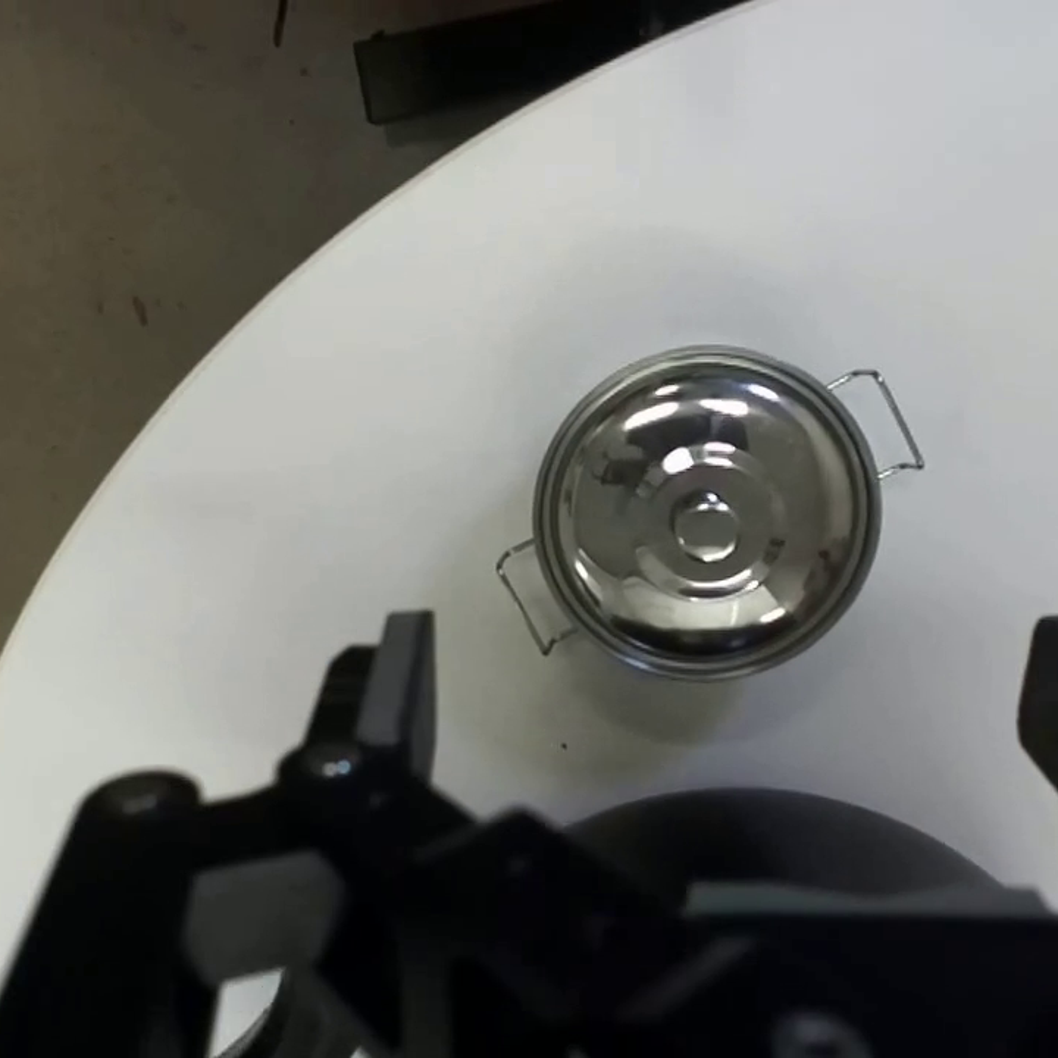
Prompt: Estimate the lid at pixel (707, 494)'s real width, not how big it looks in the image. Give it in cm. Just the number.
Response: 9.5

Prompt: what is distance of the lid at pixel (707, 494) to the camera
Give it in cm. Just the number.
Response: 30.0

